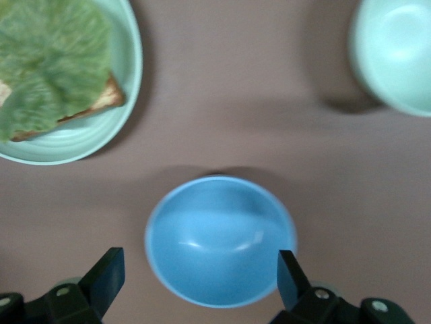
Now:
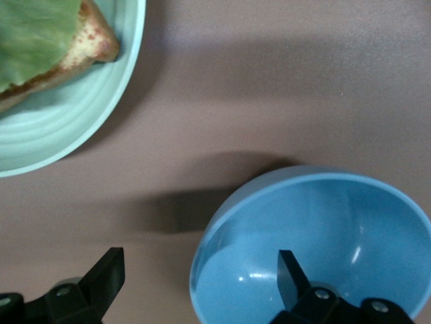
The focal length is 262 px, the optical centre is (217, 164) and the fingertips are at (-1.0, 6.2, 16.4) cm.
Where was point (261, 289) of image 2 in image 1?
[194, 254]
